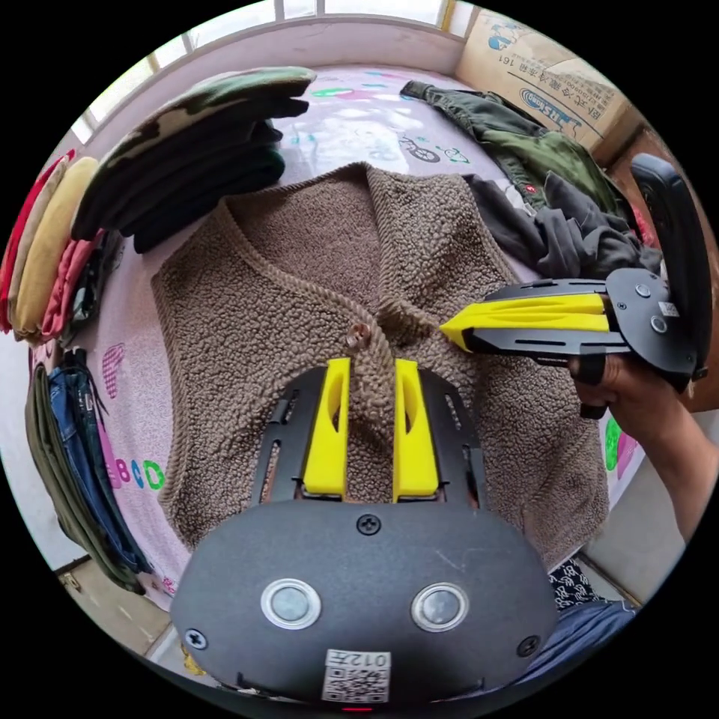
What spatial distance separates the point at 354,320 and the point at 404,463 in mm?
119

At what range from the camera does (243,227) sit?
0.174 m

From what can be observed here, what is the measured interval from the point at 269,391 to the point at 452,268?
0.200 m

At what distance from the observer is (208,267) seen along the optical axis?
6.52 inches

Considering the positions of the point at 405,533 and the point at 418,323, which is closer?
the point at 405,533

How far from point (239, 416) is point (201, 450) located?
56 millimetres

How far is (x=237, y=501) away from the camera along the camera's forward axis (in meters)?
0.145

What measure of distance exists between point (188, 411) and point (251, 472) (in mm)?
82

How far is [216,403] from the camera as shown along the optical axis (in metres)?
0.156

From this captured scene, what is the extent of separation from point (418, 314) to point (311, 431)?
5.14 inches

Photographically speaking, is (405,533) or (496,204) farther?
(496,204)

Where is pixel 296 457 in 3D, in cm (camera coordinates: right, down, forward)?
(-2.5, 3.3, 7.0)

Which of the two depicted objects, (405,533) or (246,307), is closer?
(405,533)

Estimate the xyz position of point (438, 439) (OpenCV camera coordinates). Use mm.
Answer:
(30, 29, 77)

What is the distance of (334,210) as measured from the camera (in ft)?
0.629

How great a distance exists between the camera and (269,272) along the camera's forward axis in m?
0.170

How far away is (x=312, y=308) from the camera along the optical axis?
0.166 meters

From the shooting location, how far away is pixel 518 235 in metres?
0.198

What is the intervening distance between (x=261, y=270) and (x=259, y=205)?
3.95 inches

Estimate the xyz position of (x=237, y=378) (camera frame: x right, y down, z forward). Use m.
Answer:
(-0.106, 0.010, 0.159)

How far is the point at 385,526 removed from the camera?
4.7cm
